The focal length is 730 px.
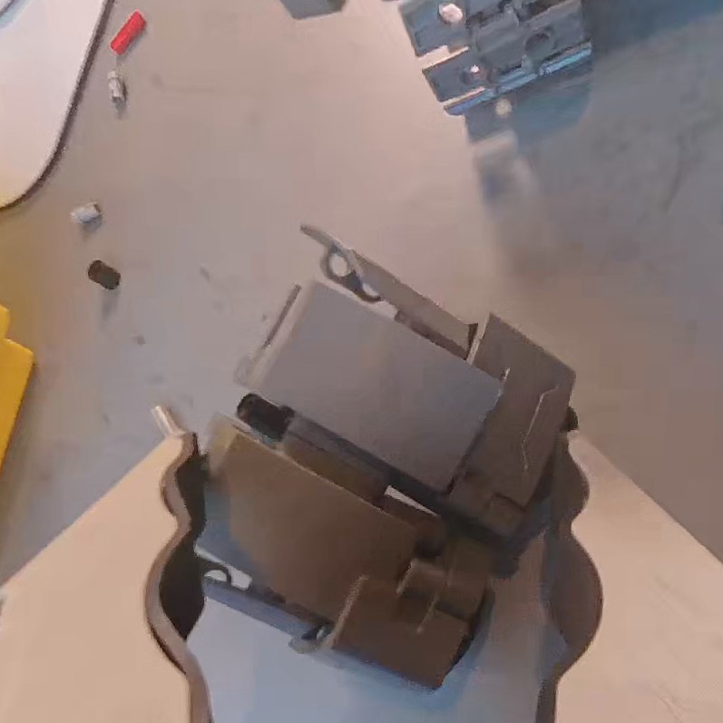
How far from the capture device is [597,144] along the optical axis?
0.200m

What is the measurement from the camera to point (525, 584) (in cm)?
16.6

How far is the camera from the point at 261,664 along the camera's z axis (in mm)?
190

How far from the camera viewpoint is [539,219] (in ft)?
0.658

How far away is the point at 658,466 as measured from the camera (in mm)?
163
